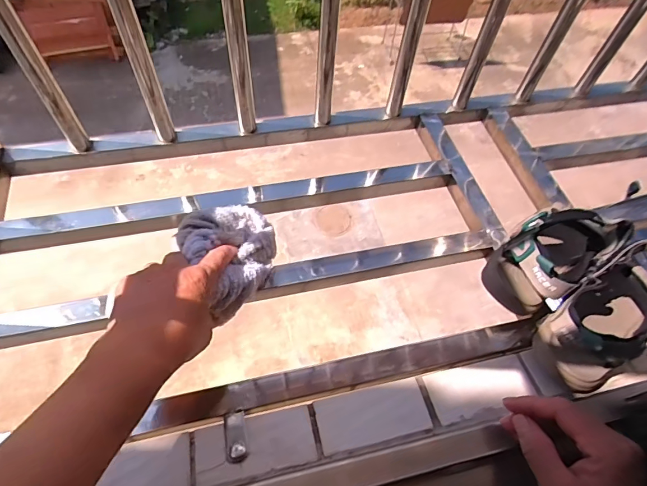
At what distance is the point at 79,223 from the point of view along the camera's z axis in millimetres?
609

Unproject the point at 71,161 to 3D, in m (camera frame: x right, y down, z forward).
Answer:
(-0.310, -0.100, 0.498)

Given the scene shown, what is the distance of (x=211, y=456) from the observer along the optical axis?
0.319 m

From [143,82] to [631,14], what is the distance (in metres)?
0.594

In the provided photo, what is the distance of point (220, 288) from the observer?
13.89 inches

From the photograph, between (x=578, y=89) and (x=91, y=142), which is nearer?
(x=91, y=142)

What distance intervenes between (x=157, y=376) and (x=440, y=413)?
23.2 cm

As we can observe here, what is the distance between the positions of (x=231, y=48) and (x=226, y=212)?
0.567 feet

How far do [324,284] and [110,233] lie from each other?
1.390 ft

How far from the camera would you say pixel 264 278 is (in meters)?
0.396

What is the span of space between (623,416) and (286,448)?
0.914 feet

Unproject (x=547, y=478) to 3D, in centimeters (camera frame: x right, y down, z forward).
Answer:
(14.9, 15.7, 27.0)

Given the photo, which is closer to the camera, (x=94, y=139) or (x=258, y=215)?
(x=258, y=215)

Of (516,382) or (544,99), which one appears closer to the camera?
(516,382)

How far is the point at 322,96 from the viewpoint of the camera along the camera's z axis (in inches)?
19.62

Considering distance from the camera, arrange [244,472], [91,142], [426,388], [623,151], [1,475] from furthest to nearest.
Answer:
[623,151] > [91,142] > [426,388] > [244,472] > [1,475]

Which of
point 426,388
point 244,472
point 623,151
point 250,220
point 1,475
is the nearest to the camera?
point 1,475

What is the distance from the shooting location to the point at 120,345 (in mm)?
260

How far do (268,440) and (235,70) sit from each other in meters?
0.370

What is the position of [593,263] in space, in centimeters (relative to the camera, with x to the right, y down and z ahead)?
(24.3, 1.8, 36.5)

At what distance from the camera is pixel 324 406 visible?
344mm

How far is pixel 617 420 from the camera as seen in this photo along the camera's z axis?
0.339 meters

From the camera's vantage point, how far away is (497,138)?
0.560 metres
